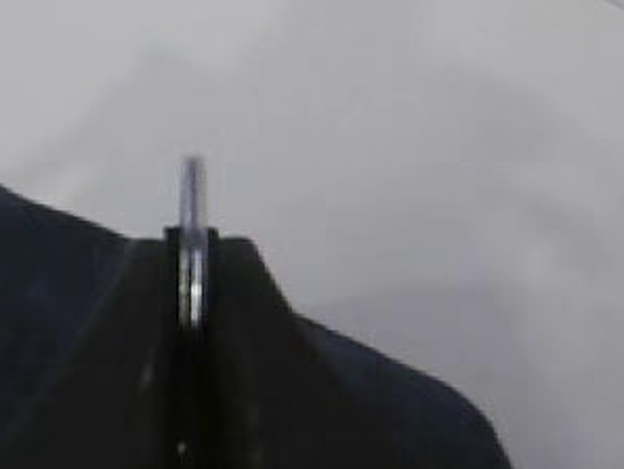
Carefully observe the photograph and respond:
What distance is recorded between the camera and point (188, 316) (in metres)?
0.103

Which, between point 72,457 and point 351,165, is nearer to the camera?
point 72,457

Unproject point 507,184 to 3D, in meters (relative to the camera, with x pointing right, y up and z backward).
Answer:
(0.075, 0.020, -0.409)

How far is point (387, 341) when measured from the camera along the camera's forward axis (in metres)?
0.372

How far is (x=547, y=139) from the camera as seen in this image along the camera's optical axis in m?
0.423

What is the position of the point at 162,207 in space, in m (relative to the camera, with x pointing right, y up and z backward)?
(-0.054, 0.010, -0.376)

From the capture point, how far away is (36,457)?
0.076 m

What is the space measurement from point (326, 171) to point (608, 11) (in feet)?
0.515

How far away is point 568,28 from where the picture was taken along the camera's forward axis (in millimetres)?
451

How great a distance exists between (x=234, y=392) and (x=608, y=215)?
34.6 centimetres

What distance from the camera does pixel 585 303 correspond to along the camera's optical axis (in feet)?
1.290

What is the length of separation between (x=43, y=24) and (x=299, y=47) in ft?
0.344

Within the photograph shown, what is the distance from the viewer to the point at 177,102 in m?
0.397

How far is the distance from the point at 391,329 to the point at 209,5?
15.1 centimetres

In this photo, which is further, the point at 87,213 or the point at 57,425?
the point at 87,213

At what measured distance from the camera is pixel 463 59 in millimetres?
432

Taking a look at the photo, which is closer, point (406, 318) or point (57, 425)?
point (57, 425)

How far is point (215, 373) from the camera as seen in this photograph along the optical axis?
0.094 m

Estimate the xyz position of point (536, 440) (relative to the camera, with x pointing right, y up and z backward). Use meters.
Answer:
(0.073, -0.067, -0.368)

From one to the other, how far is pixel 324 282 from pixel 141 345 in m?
0.285

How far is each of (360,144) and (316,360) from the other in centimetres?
31.6
